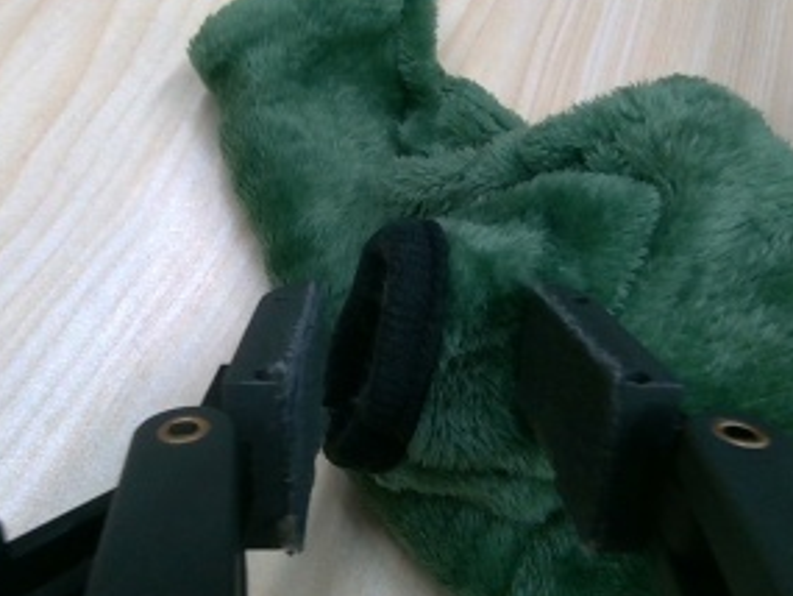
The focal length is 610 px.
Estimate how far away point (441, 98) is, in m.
0.184
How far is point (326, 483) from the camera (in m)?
0.146
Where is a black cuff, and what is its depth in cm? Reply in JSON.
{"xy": [385, 341], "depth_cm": 9.5}
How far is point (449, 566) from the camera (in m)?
0.130
